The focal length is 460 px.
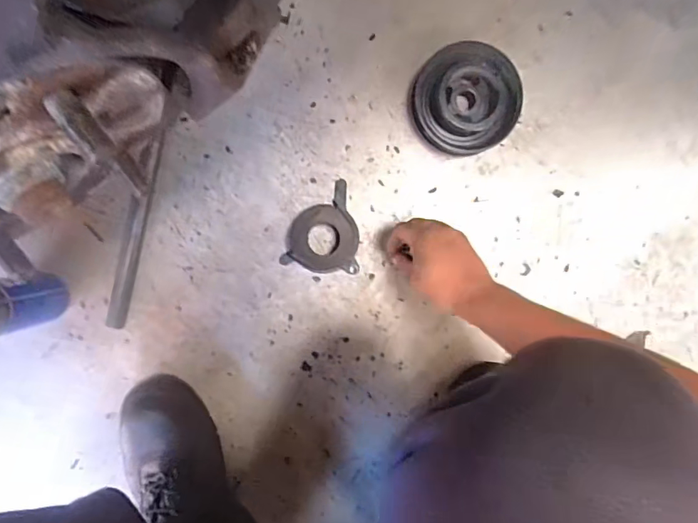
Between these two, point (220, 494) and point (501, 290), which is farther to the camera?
point (220, 494)

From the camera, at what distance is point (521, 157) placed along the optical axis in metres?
0.62

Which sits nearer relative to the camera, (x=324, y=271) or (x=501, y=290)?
(x=501, y=290)

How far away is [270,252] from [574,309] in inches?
16.84

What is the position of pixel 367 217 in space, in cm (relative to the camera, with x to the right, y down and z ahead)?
(2.4, -5.9, 61.7)

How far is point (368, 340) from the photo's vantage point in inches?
24.87

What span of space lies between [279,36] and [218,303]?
1.190ft

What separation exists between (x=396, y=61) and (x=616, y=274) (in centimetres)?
41.9

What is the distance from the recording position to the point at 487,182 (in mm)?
618

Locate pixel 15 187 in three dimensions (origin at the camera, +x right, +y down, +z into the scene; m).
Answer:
(-0.135, -0.030, 0.185)

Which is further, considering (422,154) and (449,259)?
(422,154)

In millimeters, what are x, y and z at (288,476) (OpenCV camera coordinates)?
(-85, 302, 644)

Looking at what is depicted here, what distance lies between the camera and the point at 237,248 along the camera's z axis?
2.019 ft

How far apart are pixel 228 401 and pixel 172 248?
0.22 m

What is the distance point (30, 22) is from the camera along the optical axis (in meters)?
0.11

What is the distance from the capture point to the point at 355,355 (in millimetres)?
632

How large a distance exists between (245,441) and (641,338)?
572 millimetres

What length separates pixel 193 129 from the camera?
0.60m

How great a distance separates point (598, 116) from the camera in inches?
24.24

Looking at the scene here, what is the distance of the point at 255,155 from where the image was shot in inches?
23.90

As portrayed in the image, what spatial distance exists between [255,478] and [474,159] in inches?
20.93
